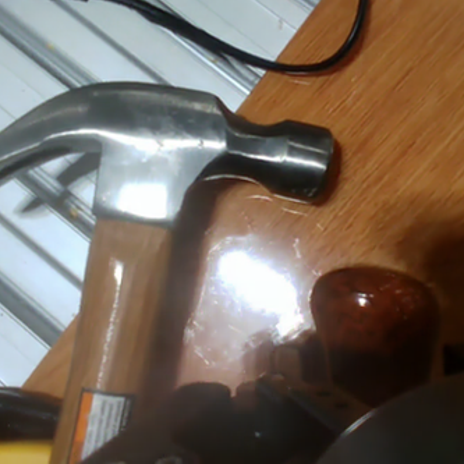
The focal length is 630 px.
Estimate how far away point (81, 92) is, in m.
0.220
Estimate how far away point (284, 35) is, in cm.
26.8
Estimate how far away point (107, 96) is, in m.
0.219
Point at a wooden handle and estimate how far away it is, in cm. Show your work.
Location: (130, 245)
Endpoints: (75, 340), (149, 353)
Size in pixels = √((149 - 75)² + (353 - 340)²) = 75 px
Actual size ≈ 2.6 cm
Depth = focal length × actual size / size in pixels = 630 × 2.6 / 75 = 21.8 cm
